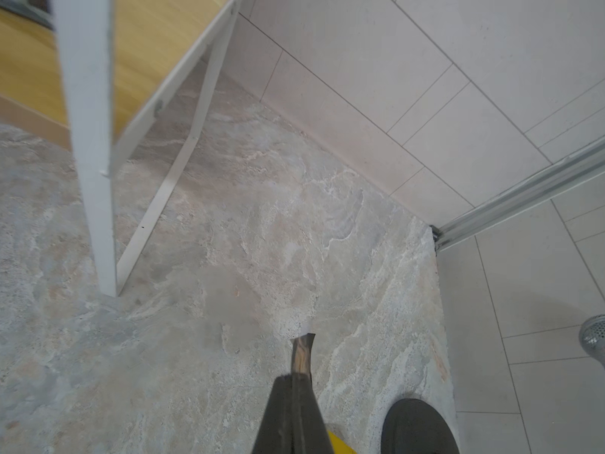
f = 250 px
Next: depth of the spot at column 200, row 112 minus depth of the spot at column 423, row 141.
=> about -162 mm
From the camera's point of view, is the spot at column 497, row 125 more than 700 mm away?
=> no
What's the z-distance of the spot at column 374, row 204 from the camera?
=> about 485 mm
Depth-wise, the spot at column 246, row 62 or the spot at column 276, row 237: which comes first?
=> the spot at column 276, row 237
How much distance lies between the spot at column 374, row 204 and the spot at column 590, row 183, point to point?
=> about 294 mm
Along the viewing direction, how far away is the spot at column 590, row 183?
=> about 390 mm
